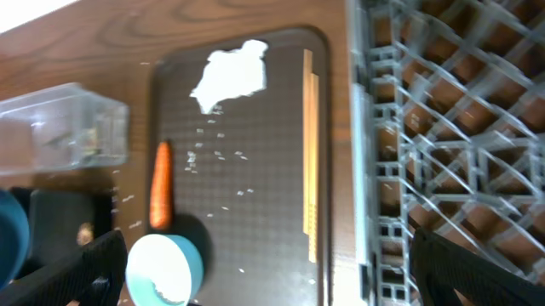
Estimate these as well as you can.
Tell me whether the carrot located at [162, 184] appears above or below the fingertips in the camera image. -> Above
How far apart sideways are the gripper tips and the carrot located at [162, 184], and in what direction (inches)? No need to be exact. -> 7 inches to the left
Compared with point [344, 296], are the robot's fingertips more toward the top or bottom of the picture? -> Top
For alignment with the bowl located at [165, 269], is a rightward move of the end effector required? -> No
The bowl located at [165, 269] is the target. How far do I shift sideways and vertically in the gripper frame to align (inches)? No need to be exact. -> 6 inches to the left, 11 inches down
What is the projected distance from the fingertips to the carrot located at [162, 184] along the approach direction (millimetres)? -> ~299 millimetres
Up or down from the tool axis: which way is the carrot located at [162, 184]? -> Down
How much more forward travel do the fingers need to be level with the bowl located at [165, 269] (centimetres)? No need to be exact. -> ~24 centimetres
